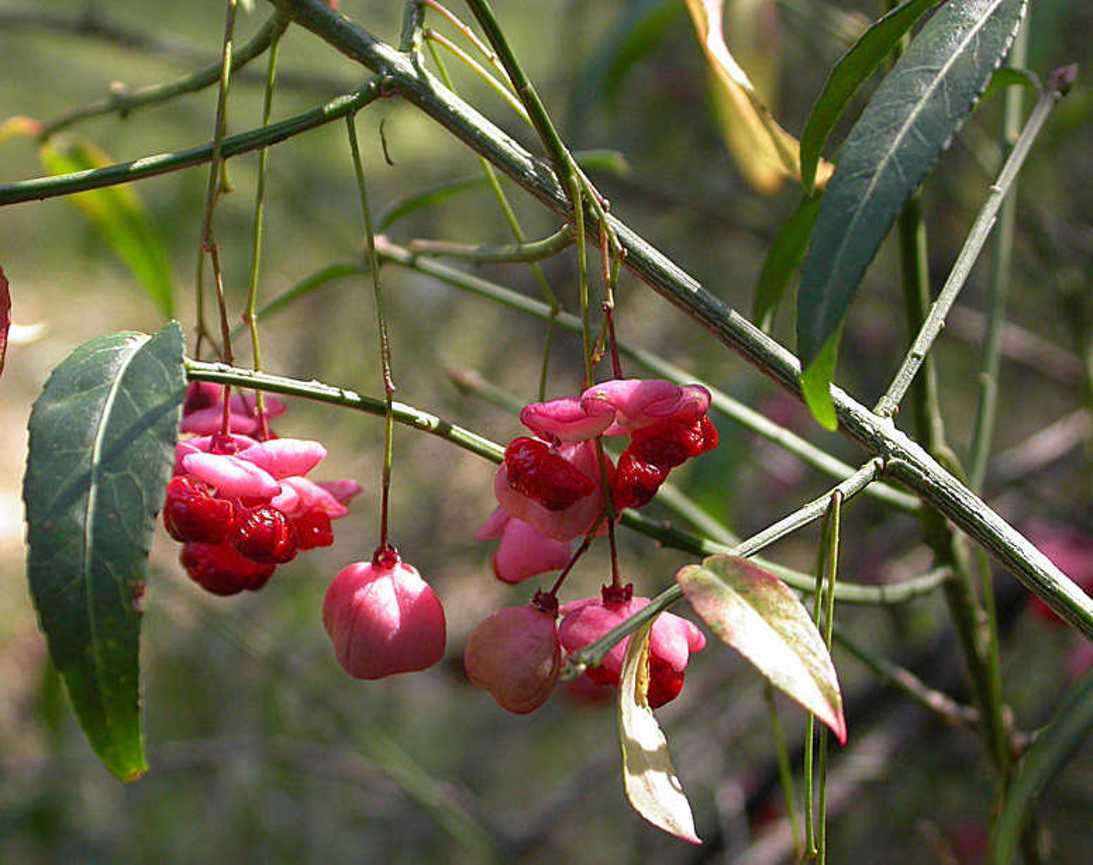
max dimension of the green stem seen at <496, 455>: 7.2cm.
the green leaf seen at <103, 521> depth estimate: 13.1cm.
